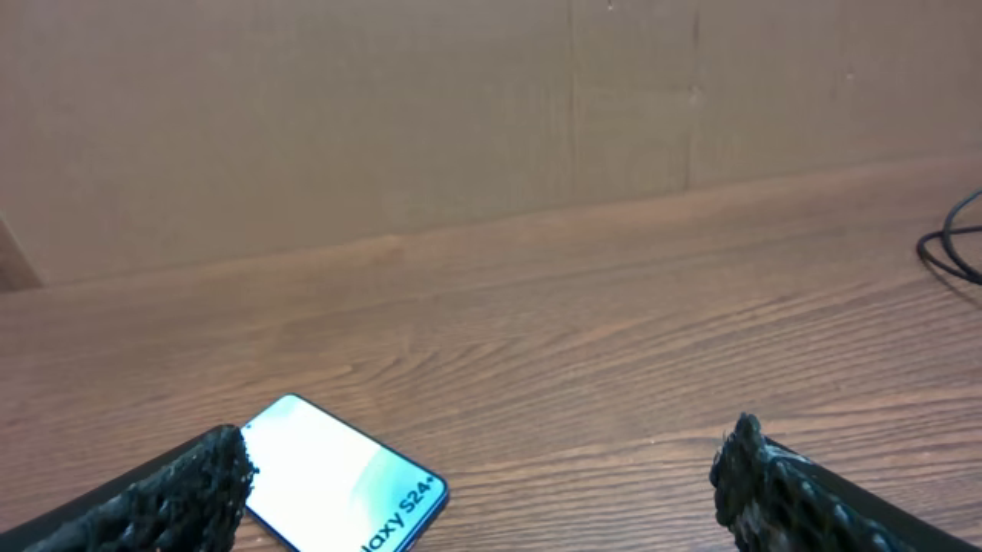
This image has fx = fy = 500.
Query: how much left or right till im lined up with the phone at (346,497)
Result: left 3.3 in
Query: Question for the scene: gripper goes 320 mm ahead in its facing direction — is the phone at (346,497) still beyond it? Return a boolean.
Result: false
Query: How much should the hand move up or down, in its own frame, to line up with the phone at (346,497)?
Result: down 6.5 in
